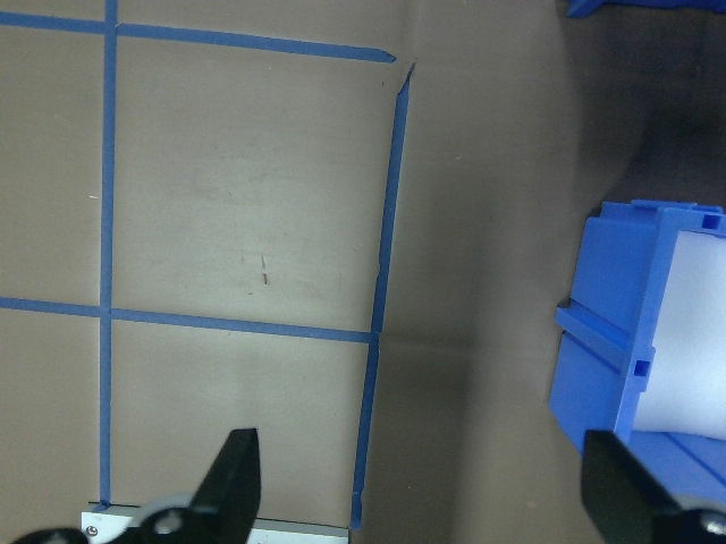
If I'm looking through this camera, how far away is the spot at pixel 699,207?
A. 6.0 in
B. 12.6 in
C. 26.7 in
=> B
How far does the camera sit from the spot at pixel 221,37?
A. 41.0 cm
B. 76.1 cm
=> A
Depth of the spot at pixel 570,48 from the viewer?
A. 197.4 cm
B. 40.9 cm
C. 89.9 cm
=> B
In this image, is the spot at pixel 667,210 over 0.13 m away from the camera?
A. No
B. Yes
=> B
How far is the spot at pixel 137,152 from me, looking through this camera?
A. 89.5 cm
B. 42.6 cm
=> B
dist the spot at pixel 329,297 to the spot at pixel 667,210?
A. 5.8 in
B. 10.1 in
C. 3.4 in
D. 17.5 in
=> B
